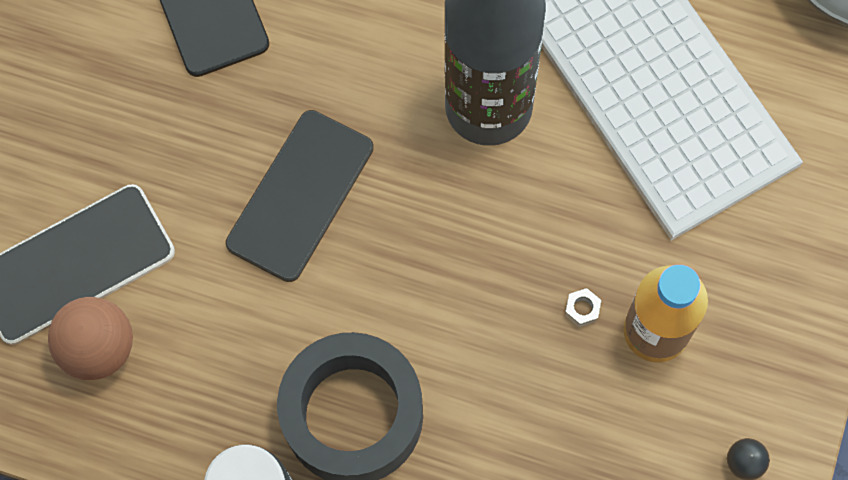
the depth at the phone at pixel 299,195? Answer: 1.29 m.
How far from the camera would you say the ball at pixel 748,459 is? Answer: 1.19 m.
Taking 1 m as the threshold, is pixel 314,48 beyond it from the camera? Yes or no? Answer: Yes.
